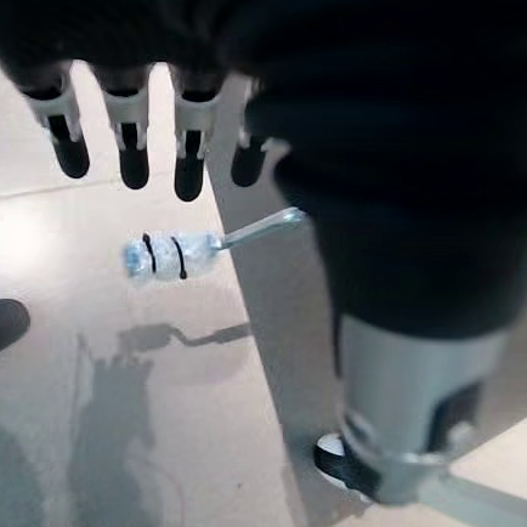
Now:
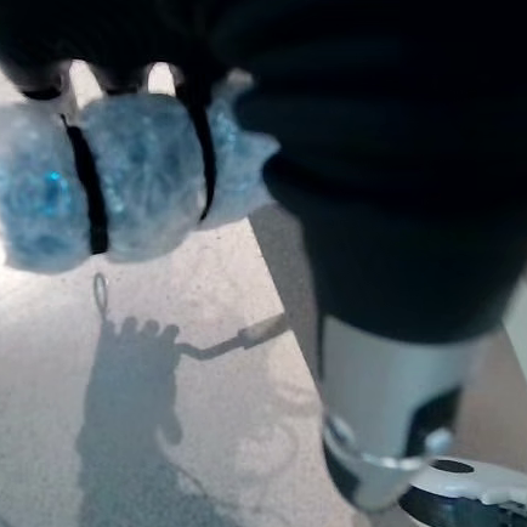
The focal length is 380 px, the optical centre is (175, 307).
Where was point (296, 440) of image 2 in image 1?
[250, 411]
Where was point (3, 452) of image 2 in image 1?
[58, 390]
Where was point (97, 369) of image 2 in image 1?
[122, 346]
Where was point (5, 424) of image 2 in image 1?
[61, 373]
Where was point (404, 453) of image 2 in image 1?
on the gripper
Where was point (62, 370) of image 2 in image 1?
[100, 344]
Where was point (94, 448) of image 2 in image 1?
[115, 396]
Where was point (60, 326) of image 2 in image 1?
[101, 314]
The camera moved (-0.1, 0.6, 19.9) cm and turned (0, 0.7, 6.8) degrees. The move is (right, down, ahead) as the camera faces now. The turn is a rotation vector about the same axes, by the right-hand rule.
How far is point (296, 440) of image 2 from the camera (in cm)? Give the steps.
In image 1: (250, 411)
Lens distortion: small
Corrected for the turn = (250, 411) rotated by (0, -0.7, -6.8) degrees = (257, 401)
Shift in x = 257 - 296 = -39 px
Pixels from centre = 257 - 175 = 82 px
Depth = (focal length * move right - pixels from centre * move ahead) / shift = (380 * (-0.1) - 82 * 19.9) / (-39) = (-38 - 1631.8) / (-39) = -1669.8 / (-39) = 42.8 cm
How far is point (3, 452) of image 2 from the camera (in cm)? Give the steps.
In image 1: (58, 390)
Lens distortion: small
Corrected for the turn = (58, 390) rotated by (0, -0.7, -6.8) degrees = (64, 404)
Shift in x = 64 - 3 = 61 px
Pixels from centre = 64 - 175 = -111 px
Depth = (focal length * move right - pixels from centre * move ahead) / shift = (380 * (-0.1) - (-111) * 19.9) / 61 = (-38 - (-2208.9)) / 61 = 2170.9 / 61 = 35.6 cm
